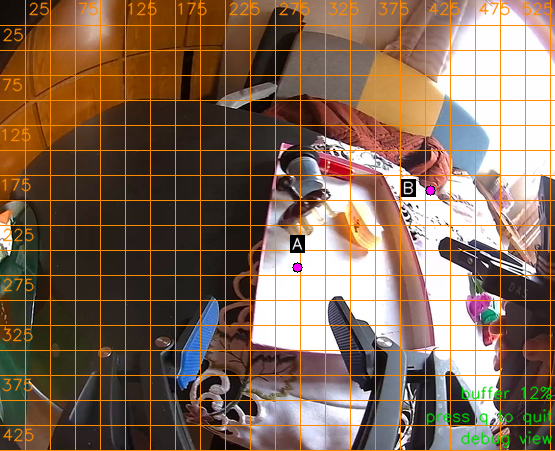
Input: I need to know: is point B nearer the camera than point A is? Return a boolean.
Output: false
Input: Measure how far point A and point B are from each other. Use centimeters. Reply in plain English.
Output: Point B lies at a distance from point A of about 65.5 centimeters.
